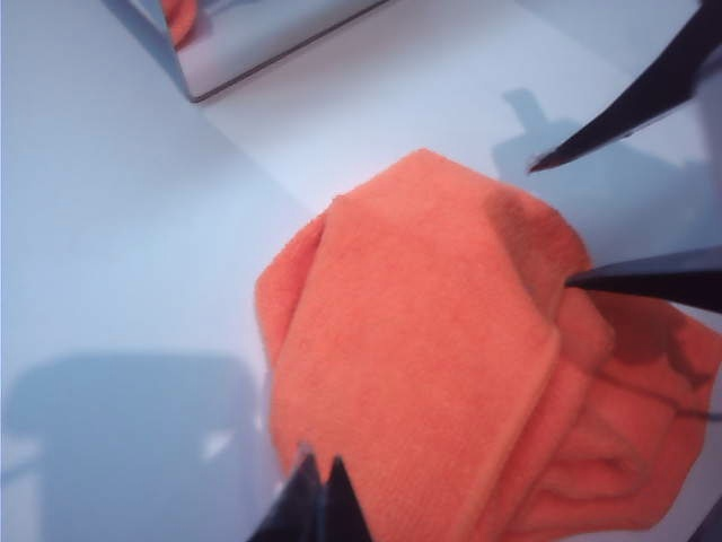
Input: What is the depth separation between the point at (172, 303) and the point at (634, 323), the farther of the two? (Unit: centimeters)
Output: 3.2 centimeters
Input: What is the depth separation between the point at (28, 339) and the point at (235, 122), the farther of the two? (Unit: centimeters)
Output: 5.2 centimeters
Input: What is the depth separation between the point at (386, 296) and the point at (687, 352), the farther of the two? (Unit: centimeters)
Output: 6.3 centimeters
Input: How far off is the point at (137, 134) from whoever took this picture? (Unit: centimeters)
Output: 22.6 centimeters
